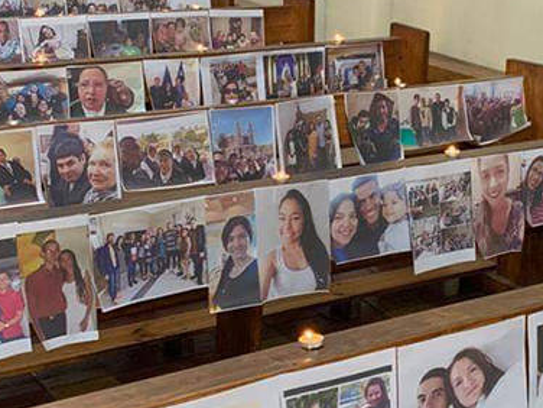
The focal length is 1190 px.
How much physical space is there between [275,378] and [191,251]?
54.2 inches

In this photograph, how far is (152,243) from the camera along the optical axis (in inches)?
153

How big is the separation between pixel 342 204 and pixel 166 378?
1693 millimetres

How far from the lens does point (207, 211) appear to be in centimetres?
388

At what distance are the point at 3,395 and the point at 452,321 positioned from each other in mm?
2021

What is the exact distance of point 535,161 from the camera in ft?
15.2

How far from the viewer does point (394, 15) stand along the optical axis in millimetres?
8325

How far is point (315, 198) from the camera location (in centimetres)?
408

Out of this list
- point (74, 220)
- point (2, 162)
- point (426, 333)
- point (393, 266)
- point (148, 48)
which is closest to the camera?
point (426, 333)

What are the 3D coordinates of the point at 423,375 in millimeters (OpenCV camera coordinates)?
(369, 415, 2866)

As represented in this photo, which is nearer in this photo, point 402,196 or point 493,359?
point 493,359

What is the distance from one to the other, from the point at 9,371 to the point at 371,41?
133 inches

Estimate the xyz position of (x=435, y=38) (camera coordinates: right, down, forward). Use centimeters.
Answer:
(113, -114, 818)

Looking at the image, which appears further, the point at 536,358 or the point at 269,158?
the point at 269,158

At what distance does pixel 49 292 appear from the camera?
12.1 feet

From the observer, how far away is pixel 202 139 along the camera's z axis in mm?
4858

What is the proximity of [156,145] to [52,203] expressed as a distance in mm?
474

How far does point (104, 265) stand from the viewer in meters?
3.82

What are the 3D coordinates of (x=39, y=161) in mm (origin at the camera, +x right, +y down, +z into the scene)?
(-864, -159, 4510)

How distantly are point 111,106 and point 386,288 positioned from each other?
1.78 metres

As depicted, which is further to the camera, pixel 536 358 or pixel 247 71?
pixel 247 71

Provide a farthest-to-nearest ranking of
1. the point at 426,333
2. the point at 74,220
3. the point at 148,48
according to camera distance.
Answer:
the point at 148,48
the point at 74,220
the point at 426,333

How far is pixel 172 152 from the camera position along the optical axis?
4.78m
